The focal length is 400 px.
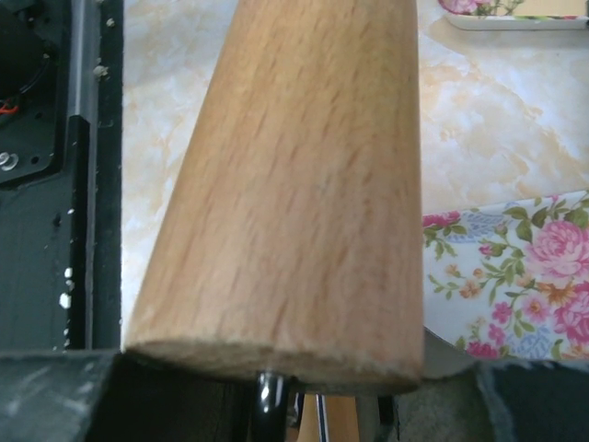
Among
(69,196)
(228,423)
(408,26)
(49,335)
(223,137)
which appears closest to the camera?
(228,423)

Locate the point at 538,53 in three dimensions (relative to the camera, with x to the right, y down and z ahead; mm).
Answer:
(149, -102, 230)

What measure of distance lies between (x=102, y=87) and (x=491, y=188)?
316 mm

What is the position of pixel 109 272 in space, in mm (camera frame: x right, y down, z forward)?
(-121, 33, 269)

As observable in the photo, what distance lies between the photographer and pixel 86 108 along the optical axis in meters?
0.33

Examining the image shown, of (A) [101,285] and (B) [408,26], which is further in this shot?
(A) [101,285]

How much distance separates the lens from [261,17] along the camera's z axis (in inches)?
3.76

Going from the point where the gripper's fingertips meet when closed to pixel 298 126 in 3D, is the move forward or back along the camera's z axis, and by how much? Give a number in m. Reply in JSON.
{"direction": "back", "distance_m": 0.073}

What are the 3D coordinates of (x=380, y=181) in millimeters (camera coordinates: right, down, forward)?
(16, -7, 73)

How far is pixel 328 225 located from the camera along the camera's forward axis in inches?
2.59

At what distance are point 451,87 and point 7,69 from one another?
1.054ft

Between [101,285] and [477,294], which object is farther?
[101,285]

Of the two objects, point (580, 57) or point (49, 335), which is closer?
point (580, 57)

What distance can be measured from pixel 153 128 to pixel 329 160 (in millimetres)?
255

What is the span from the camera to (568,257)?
18.7 cm

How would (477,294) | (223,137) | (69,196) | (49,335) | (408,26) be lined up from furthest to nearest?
(69,196)
(49,335)
(477,294)
(408,26)
(223,137)

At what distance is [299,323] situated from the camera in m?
0.06

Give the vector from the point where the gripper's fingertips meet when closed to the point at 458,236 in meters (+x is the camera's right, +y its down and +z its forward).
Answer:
(0.079, -0.013, 0.056)

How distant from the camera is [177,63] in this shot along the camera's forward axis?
0.31m

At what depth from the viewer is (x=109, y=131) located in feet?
1.05

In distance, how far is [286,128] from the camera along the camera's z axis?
2.99 inches

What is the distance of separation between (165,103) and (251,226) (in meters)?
0.27

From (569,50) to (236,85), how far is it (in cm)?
23.8

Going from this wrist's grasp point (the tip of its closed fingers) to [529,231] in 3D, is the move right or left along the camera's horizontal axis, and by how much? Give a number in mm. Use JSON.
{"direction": "right", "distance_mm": 114}

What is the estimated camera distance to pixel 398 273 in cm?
6.6

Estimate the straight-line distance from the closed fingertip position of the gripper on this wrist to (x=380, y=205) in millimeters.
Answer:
82
